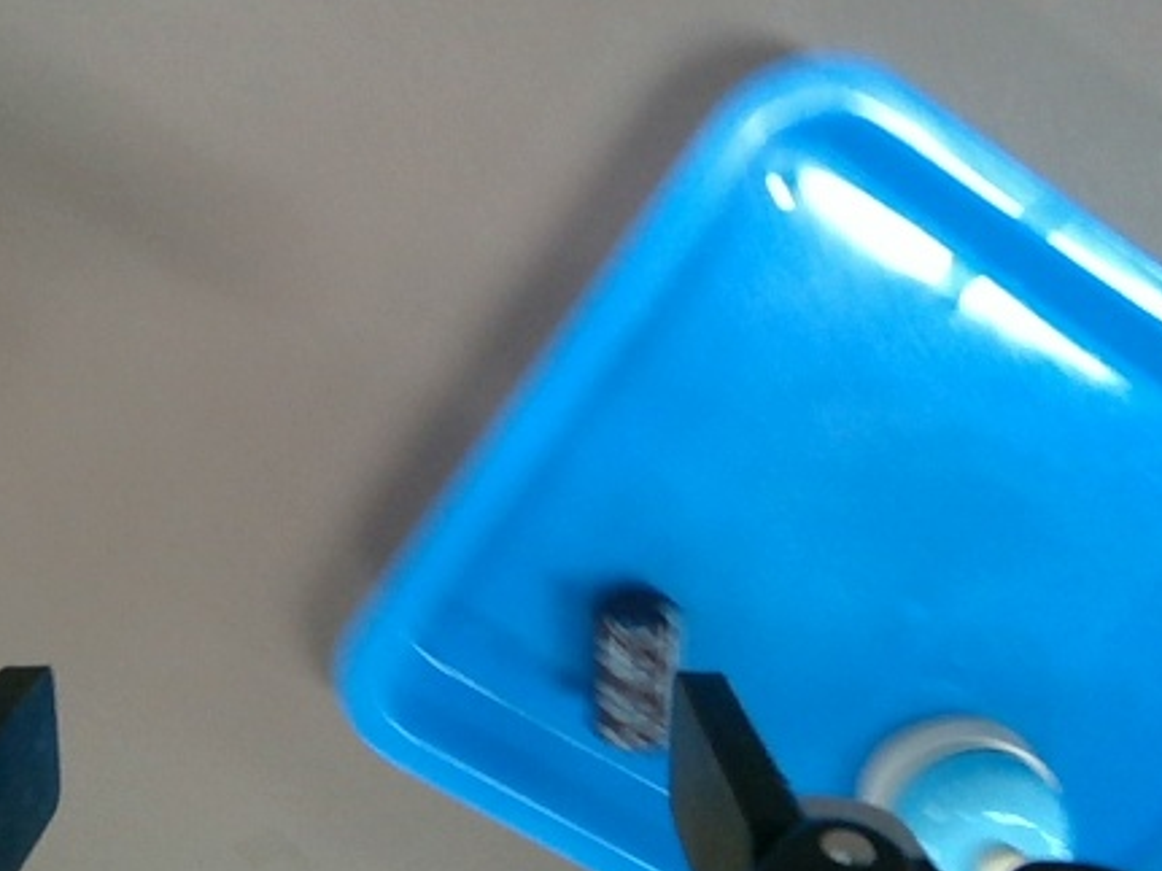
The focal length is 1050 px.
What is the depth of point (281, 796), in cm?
38.6
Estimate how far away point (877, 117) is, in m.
0.285
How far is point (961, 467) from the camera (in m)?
0.345
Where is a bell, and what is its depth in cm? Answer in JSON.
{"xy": [961, 794], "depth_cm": 35.4}
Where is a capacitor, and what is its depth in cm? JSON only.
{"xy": [634, 664], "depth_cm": 33.6}
